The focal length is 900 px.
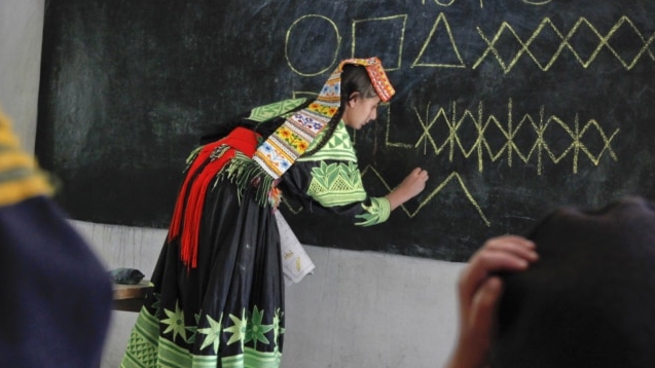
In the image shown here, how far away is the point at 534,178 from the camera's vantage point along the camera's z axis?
12.3 ft

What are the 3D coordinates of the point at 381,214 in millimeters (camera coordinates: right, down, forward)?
(235, 131, 3886)

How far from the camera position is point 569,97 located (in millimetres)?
3696

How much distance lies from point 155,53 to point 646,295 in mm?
4221

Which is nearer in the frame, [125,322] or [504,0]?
[504,0]

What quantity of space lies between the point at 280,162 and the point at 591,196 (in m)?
1.27

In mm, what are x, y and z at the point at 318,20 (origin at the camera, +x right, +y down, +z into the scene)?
(-44, -776, 4282)

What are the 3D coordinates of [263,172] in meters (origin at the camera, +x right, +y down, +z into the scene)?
(-0.26, -0.05, 3.70)

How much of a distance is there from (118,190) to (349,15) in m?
1.63

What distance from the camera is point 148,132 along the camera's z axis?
15.7 feet

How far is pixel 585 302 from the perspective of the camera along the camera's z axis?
83 cm

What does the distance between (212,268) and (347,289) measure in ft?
2.38

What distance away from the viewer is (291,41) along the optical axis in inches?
172

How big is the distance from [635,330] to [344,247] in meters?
3.42

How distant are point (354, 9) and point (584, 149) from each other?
49.1 inches

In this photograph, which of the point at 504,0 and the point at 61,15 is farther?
the point at 61,15

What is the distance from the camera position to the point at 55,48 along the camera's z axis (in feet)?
16.9

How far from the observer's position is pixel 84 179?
5026 mm

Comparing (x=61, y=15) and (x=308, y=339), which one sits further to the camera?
(x=61, y=15)

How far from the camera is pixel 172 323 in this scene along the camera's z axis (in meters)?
3.85

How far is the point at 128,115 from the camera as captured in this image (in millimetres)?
4861
